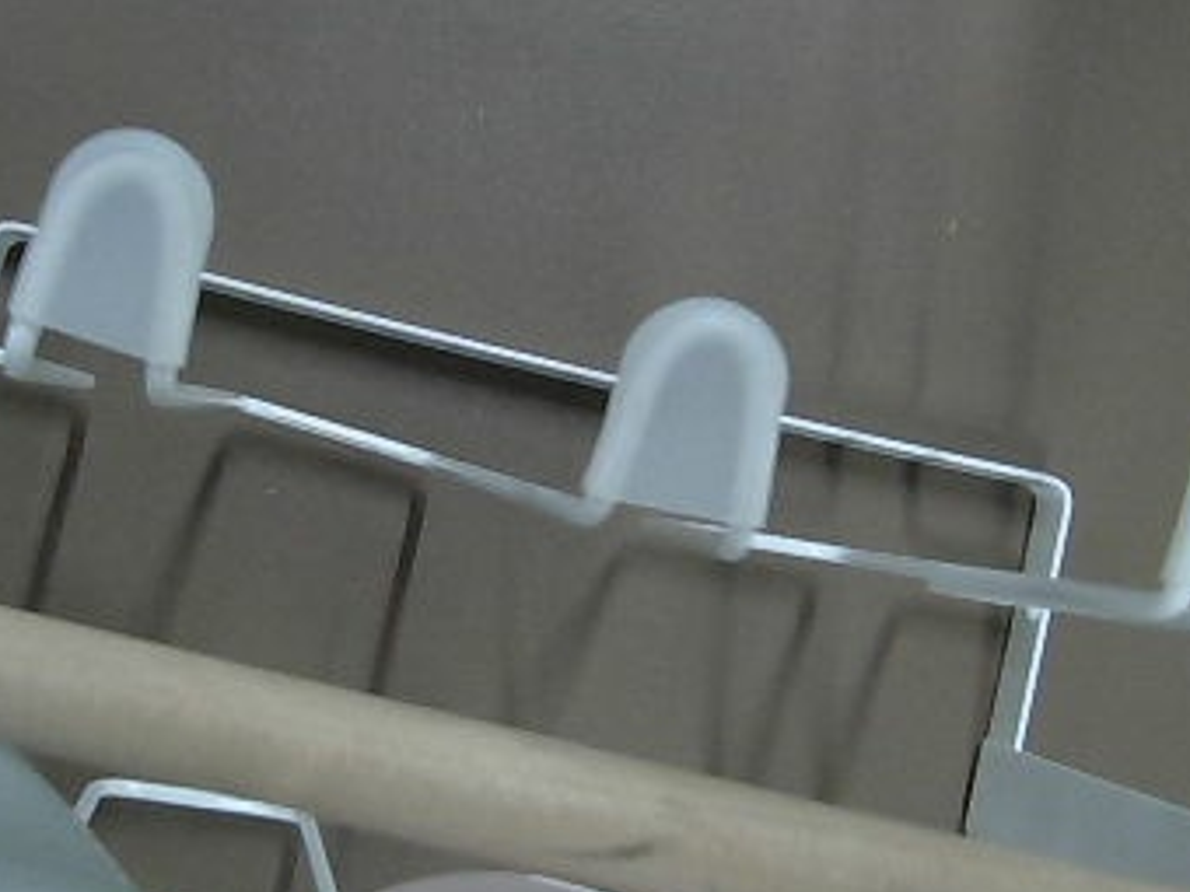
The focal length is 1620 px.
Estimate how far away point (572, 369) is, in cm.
33.5
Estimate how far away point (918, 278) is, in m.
0.344
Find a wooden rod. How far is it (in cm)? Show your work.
Position in the image: (57, 687)
Edge pixels: (524, 868), (555, 739)
Size in pixels = sqrt((555 - 524)**2 + (868 - 739)**2) = 133 px
Real size ~ 1.4 cm
Distance = focal length * real size / size in pixels = 1620 * 1.4 / 133 = 17.1 cm
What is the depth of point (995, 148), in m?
0.345
